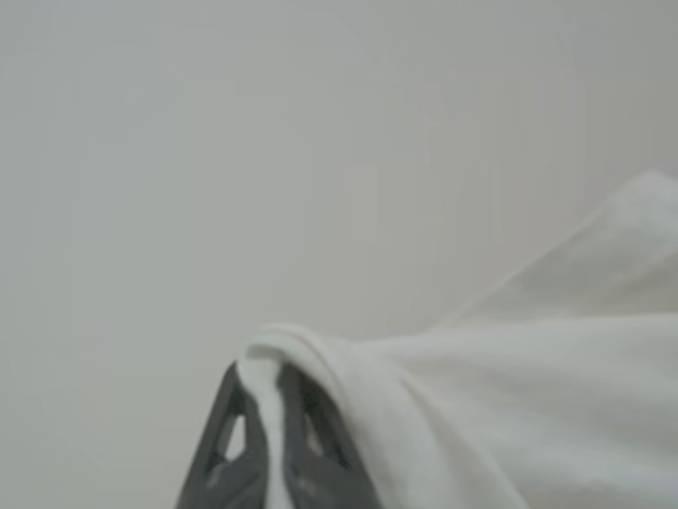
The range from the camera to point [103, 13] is 0.297 m.
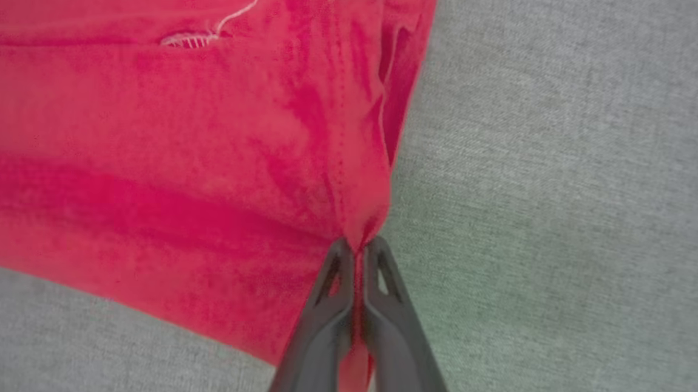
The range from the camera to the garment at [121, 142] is 0.132 m.
